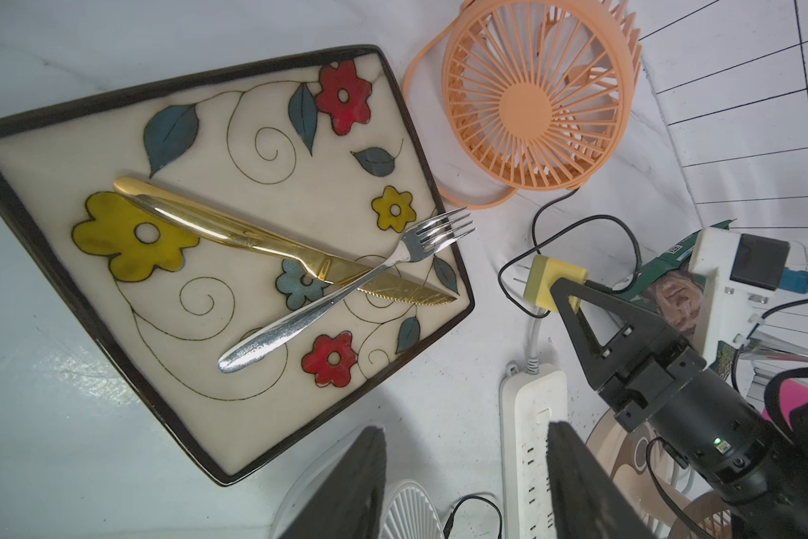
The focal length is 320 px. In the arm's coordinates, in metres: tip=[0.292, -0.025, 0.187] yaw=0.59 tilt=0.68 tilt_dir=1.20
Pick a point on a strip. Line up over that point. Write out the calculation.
Strip: pixel (530, 414)
Going straight down, the gripper lands at: (326, 312)
Gap right in the image ≈ 0.205 m
Gap up in the image ≈ -0.136 m
Image right, in the arm's axes = (cos(yaw), sin(yaw)) = (cos(0.59), sin(0.59)) = (0.831, 0.556)
Image up, in the arm's axes = (-sin(yaw), cos(yaw)) = (-0.556, 0.831)
Move = gap right × image right + gap up × image up = 0.205 × (0.831, 0.556) + (-0.136) × (-0.556, 0.831) = (0.246, 0.001) m
New position = tip + move = (0.292, -0.025) + (0.246, 0.001) = (0.538, -0.024) m
Distance to move = √(0.246² + 0.001²) = 0.246 m
Lined up to begin with (within 0.02 m)? 0.246 ≥ 0.02, so no
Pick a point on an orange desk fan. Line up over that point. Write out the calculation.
Orange desk fan: pixel (534, 95)
Going straight down, the gripper lands at: (326, 312)
Gap right in the image ≈ 0.111 m
Gap up in the image ≈ 0.132 m
Image right, in the arm's axes = (cos(yaw), sin(yaw)) = (cos(0.59), sin(0.59)) = (0.831, 0.556)
Image up, in the arm's axes = (-sin(yaw), cos(yaw)) = (-0.556, 0.831)
Move = gap right × image right + gap up × image up = 0.111 × (0.831, 0.556) + 0.132 × (-0.556, 0.831) = (0.019, 0.171) m
New position = tip + move = (0.292, -0.025) + (0.019, 0.171) = (0.311, 0.146) m
Distance to move = √(0.019² + 0.171²) = 0.172 m
Lined up to begin with (within 0.02 m)? 0.172 ≥ 0.02, so no
